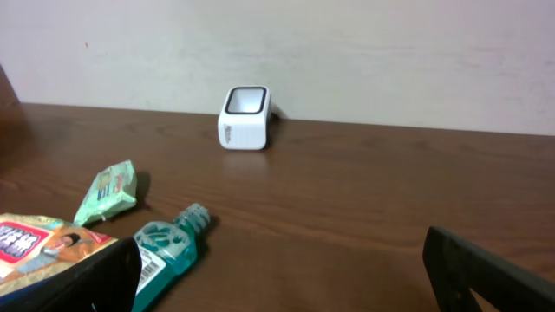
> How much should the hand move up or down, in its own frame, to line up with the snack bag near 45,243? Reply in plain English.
The TCP, moving up or down in the tool frame to center on the snack bag near 45,243, needs to go 13.5 cm down.
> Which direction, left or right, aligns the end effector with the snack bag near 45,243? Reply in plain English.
With respect to the fingers, the snack bag near 45,243 is located on the left.
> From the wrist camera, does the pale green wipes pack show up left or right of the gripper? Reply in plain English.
Relative to the end effector, the pale green wipes pack falls on the left.
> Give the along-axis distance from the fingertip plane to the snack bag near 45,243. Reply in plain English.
Counting only the direction the gripper points, the snack bag near 45,243 is ahead of the jaw tips by 15.3 cm.
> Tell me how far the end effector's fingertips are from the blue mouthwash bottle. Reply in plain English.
The straight-line distance between the gripper tips and the blue mouthwash bottle is 22.4 cm.
